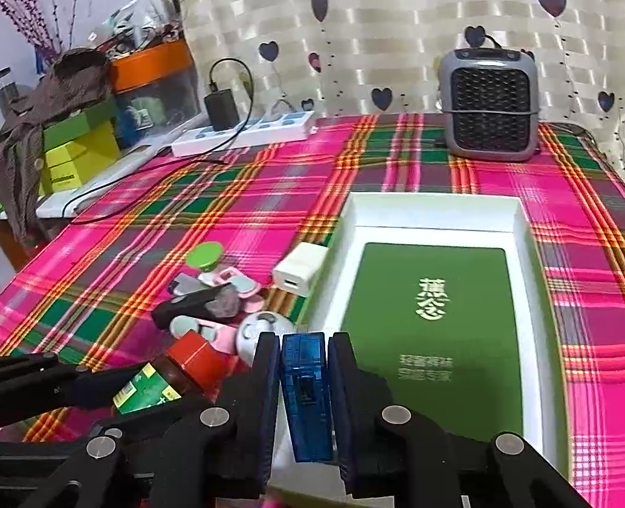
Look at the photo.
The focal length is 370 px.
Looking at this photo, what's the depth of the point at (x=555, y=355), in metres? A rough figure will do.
Roughly 0.16 metres.

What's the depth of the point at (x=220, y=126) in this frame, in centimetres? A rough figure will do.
Looks like 60 centimetres.

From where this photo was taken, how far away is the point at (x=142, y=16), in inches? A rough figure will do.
Close to 29 inches.

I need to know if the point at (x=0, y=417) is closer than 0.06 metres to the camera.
No.

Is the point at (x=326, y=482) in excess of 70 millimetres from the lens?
Yes.

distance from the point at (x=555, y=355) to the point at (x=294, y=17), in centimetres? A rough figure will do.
Approximately 78 centimetres.

